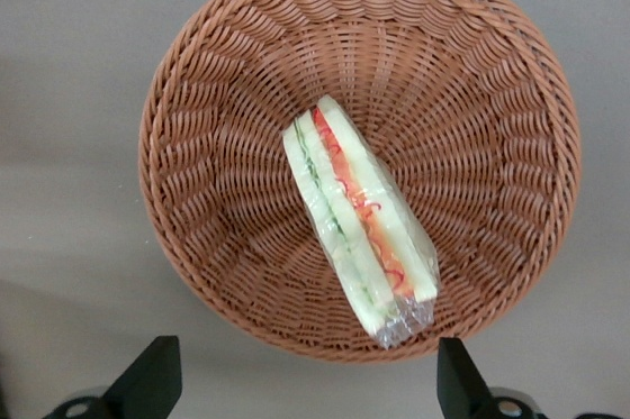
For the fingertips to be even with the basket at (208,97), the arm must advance 16 centimeters.
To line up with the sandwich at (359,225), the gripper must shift right.
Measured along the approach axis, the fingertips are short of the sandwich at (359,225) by 10 centimeters.
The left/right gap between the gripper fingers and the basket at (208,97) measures 8 centimeters to the left.
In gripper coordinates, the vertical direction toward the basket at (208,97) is up.
